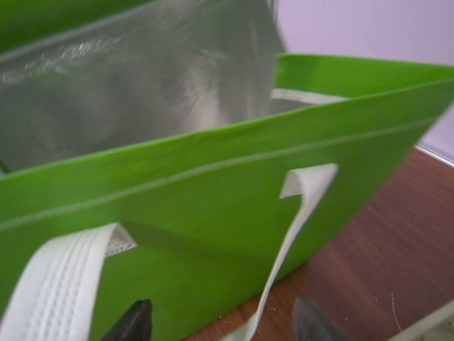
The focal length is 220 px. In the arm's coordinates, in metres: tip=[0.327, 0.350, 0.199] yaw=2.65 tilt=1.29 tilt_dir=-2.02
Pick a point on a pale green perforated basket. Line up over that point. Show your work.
Pale green perforated basket: pixel (453, 330)
Spot straight below the gripper: below the image
Offset right in the image ≈ 0.208 m
Offset up in the image ≈ 0.033 m
Image right, in the arm's axes = (cos(yaw), sin(yaw)) = (cos(2.65), sin(2.65)) = (-0.882, 0.472)
Image up, in the arm's axes = (-sin(yaw), cos(yaw)) = (-0.472, -0.882)
Move = offset right × image right + offset up × image up = 0.208 × (-0.882, 0.472) + 0.033 × (-0.472, -0.882) = (-0.199, 0.069) m
Target = tip + move = (0.327, 0.350) + (-0.199, 0.069) = (0.128, 0.419) m
Length of the move = √((-0.199)² + 0.069²) = 0.211 m
Lined up already (within 0.02 m)? 0.211 ≥ 0.02, so no
